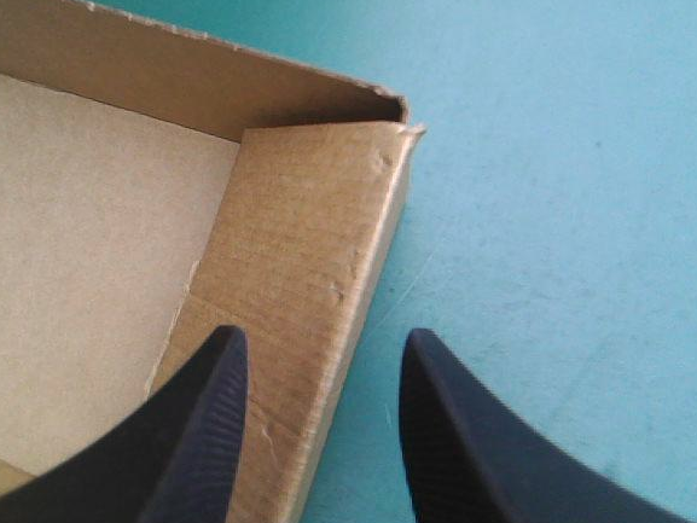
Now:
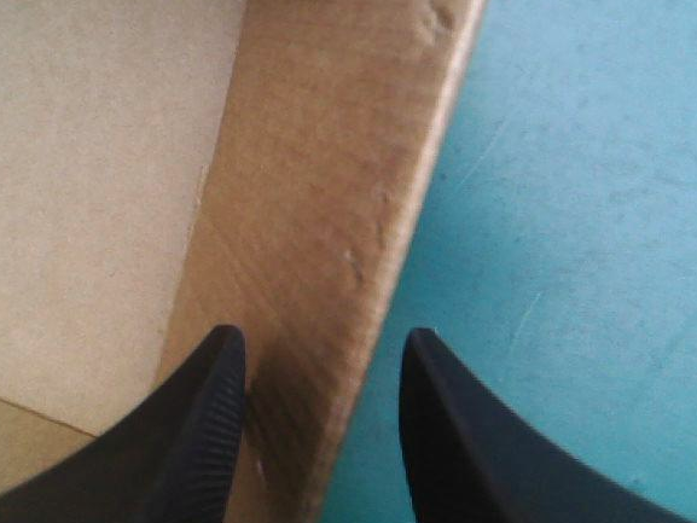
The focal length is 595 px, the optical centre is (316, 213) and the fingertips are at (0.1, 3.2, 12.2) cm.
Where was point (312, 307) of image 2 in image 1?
[306, 321]
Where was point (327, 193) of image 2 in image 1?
[316, 256]
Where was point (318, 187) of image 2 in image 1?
[308, 254]
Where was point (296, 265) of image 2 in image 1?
[291, 302]
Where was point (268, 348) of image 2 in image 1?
[269, 356]
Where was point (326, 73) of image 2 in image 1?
[312, 190]
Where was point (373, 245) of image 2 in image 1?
[349, 277]
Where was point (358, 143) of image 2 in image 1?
[336, 226]
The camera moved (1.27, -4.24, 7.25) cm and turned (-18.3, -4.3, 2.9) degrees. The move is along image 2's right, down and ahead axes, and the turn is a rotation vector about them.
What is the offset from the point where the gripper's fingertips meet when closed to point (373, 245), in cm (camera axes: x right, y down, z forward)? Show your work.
Same point in image 1: (349, 277)
Lens distortion: small
With the camera's turn undone = (349, 277) rotated by (18.3, 4.3, -2.9) degrees = (394, 82)
Parallax in y = 82 - 245 = -163 px
Pixels from centre = 82 - 213 = -131 px
Depth = (focal length * move down - pixels from centre * move ahead) / parallax = (595 * (-4.24) - (-131) * 7.25) / (-163) = (-2522.8 - (-949.75)) / (-163) = -1573.05 / (-163) = 9.7 cm
Right of the camera = (x - centre x) * depth / focal length = (373 - 316) * 9.7 / 595 = 0.9 cm
Down from the camera = (y - centre y) * depth / focal length = (245 - 213) * 9.7 / 595 = 0.5 cm
Offset = (right, down, depth) - fingertips = (0.9, 0.5, 9.7) - (0.1, 3.2, 12.2) = (0.8, -2.7, -2.5) cm
Is that point where the fingertips would close? no
